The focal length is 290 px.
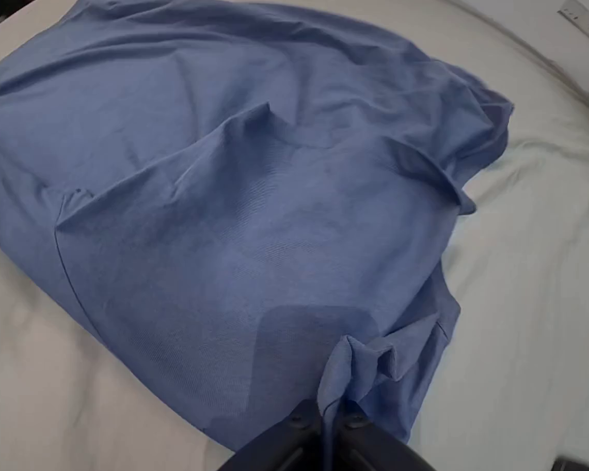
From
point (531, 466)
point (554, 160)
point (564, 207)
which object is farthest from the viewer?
point (554, 160)

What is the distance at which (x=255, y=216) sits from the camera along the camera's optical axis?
0.542 ft

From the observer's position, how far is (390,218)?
169 millimetres

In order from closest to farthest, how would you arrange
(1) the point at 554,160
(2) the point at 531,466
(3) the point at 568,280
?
(2) the point at 531,466 < (3) the point at 568,280 < (1) the point at 554,160

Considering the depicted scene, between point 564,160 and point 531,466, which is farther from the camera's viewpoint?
point 564,160

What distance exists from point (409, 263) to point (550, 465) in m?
0.188

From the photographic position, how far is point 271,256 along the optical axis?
154 mm

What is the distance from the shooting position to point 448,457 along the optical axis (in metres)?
0.112

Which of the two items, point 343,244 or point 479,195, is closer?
point 343,244

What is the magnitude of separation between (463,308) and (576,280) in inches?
6.17

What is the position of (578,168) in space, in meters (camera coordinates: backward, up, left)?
(-0.287, 0.120, -0.405)

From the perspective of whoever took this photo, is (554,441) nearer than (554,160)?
Yes

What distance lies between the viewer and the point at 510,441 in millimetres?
115

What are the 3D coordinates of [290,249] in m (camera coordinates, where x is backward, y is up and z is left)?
(-0.156, -0.007, 0.002)

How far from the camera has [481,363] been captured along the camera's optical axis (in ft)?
0.458

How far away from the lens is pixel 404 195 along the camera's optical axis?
0.588 ft

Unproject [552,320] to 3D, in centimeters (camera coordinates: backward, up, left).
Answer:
(-15.9, -5.9, -19.8)

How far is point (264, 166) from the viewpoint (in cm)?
18.3

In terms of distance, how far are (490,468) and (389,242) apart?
0.506 feet

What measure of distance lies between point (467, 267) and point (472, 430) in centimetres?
10.5

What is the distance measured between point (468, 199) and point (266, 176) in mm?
146

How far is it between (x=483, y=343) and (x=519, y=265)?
7.8 cm

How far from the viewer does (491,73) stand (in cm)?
36.5
